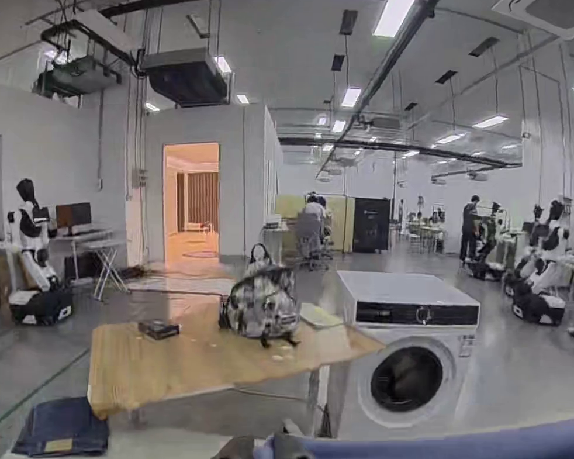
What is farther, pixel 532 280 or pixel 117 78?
pixel 117 78

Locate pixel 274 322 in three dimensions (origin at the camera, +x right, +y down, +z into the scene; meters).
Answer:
(-0.042, 0.319, 1.115)

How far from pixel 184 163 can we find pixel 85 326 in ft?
14.810

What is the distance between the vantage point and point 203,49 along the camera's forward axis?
4.560 meters

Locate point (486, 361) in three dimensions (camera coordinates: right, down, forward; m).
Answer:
(1.862, 1.106, 2.548)

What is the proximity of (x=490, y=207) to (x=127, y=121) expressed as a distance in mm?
7248

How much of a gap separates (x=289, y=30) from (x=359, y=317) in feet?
23.731

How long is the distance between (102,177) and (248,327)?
5.479 meters

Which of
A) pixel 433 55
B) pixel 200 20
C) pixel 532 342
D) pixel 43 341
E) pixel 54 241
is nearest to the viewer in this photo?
pixel 43 341

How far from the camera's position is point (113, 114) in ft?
17.669

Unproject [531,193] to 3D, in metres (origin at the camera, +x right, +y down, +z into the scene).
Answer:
(4.817, -0.933, 5.544)

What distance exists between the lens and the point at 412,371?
1351mm

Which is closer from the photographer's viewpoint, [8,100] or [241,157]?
[8,100]

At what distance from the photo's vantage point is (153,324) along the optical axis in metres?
1.157

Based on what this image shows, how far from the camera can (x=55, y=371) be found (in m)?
1.958

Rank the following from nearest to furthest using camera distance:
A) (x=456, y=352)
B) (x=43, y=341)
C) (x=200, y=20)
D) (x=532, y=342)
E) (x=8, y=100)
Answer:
(x=456, y=352) < (x=43, y=341) < (x=532, y=342) < (x=8, y=100) < (x=200, y=20)

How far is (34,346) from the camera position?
2316 mm

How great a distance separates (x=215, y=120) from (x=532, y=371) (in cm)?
616.7

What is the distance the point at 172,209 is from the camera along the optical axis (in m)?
6.629

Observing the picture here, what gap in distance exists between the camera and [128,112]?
17.933 ft

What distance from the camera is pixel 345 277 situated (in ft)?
5.517

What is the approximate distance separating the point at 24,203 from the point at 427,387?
3835 mm
